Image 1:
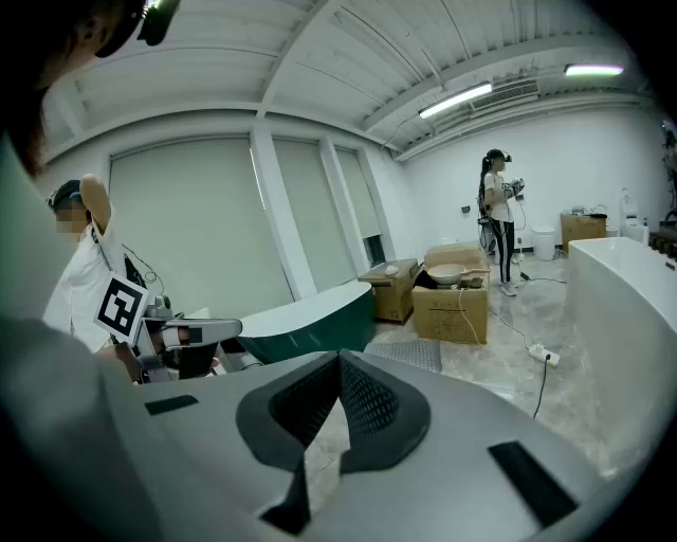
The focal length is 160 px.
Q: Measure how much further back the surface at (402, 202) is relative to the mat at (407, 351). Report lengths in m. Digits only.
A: 1.90
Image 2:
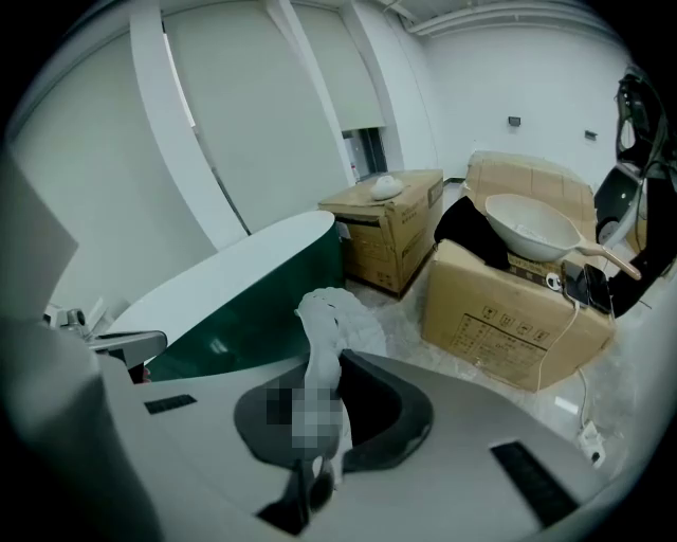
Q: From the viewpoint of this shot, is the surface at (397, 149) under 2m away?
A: yes
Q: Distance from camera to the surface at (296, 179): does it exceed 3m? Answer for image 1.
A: no
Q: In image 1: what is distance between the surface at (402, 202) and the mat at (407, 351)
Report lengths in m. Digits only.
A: 2.94
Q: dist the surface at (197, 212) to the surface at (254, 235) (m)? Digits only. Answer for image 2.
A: 0.35
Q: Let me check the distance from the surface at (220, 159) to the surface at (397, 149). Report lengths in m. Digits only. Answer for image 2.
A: 1.60
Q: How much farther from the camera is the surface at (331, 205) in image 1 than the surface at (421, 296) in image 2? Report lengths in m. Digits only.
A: 1.24
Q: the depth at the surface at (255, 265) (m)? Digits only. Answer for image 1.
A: 1.46
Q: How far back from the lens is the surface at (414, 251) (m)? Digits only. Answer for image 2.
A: 0.78
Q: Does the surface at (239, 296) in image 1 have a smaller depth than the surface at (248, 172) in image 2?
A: no
